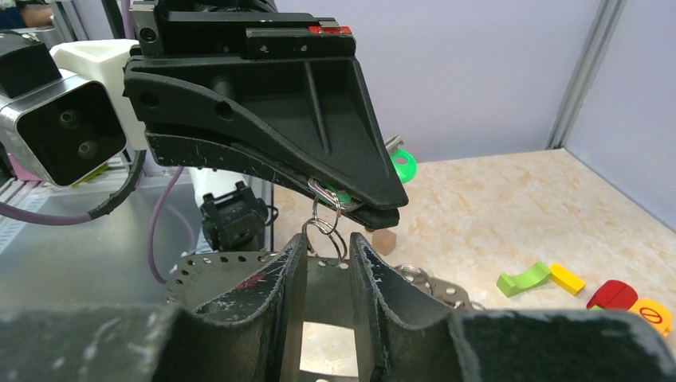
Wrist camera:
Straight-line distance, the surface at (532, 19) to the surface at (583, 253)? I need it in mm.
475mm
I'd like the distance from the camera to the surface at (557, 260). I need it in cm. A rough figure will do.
56cm
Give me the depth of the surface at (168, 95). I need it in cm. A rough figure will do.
14cm
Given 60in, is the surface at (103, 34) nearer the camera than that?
yes
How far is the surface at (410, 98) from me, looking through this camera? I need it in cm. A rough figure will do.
76cm
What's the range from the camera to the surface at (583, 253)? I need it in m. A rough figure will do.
0.57m
